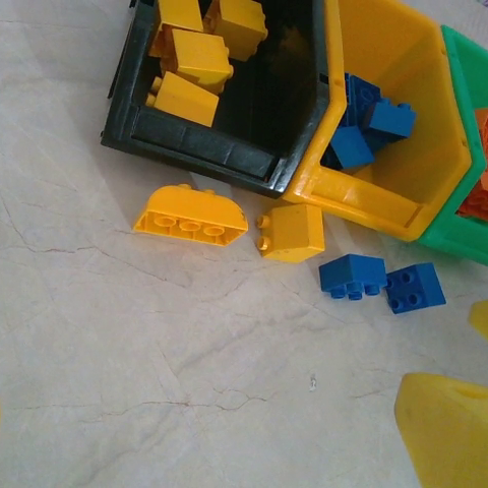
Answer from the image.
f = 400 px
- if the gripper stays where it is, does the yellow bin at (393, 46) have to go left to line up with it?
a. Yes b. No
- a
- Which way, left or right, should the yellow bin at (393, 46) be dragged across the image to reach the yellow cube lego at (196, 55)?
a. right b. left
- b
- In the camera frame, which vertical direction should the end effector take to reach the yellow bin at (393, 46): down or up?
a. down b. up
- b
